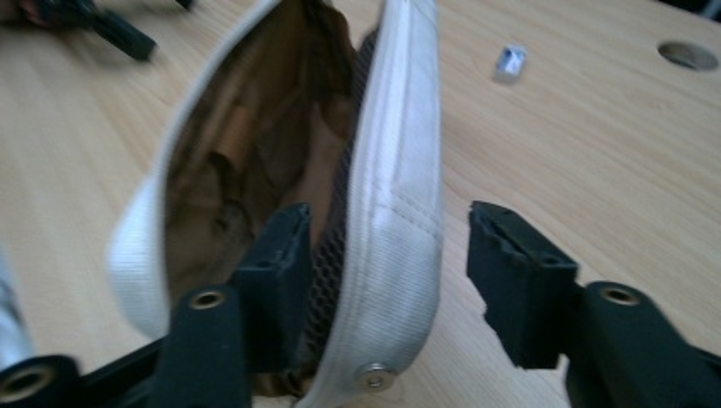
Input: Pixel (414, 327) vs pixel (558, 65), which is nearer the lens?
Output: pixel (414, 327)
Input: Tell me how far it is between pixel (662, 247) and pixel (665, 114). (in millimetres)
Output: 136
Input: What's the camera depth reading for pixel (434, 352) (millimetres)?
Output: 179
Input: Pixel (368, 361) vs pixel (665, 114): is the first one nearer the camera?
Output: Yes.
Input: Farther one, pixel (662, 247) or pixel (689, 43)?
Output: pixel (689, 43)
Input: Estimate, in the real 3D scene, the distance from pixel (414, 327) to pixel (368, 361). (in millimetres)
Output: 13
